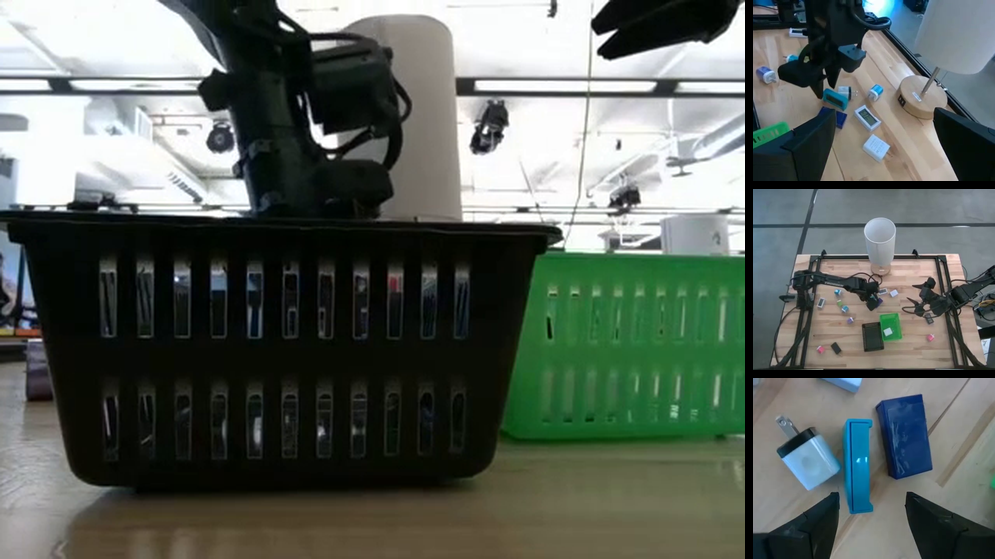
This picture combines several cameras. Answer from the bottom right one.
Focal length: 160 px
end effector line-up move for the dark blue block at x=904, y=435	2 centimetres to the right / 4 centimetres up
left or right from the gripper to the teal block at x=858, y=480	Left
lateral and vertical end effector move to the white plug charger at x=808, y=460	4 centimetres to the left / 3 centimetres up
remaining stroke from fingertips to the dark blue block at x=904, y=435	3 centimetres
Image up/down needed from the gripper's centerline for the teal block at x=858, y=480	Up
